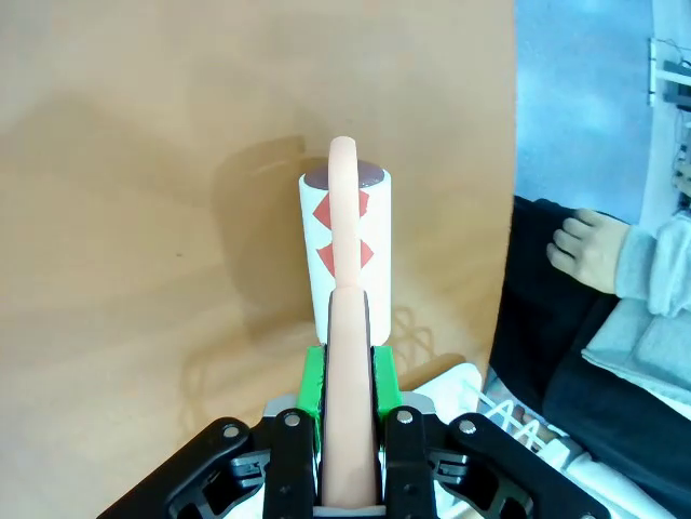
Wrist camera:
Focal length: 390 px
By how much does the camera's distance to the spot at (468, 362) exceed its distance to the tabletop @ (141, 195)? A rough figure will do. Reply in plain English.
Answer:
The depth gap between the tabletop @ (141, 195) and the farther spot at (468, 362) is 7 inches.
What is the depth value of the spot at (140, 67)? A rough figure will do. Reply in plain English.
Answer:
From the viewpoint of this photo, the spot at (140, 67) is 6 inches away.
Using depth, how far is the spot at (132, 151) from the spot at (468, 362)? A rough figure will do. Reply in plain English.
Answer:
The estimated distance from the spot at (468, 362) to the spot at (132, 151) is 13 inches.
Judging from the image, how far is the spot at (478, 442) from the tabletop @ (141, 195)? A rough figure will do. Reply in plain English.
Answer:
From the spot at (478, 442) to the tabletop @ (141, 195) it is 7 inches.
what depth is the spot at (54, 319) at
A rough figure will do. Reply in plain English.
Answer:
The distance between the lens and the spot at (54, 319) is 7 inches.
How much is the distance from the spot at (71, 121) to the spot at (54, 319)? A rough figure will do. Reply in plain English.
Answer:
Measured point to point, the spot at (71, 121) and the spot at (54, 319) are 4 inches apart.
I need to know: is the spot at (478, 442) over 7.6 inches from the camera? (Y/N)
Answer:
N.
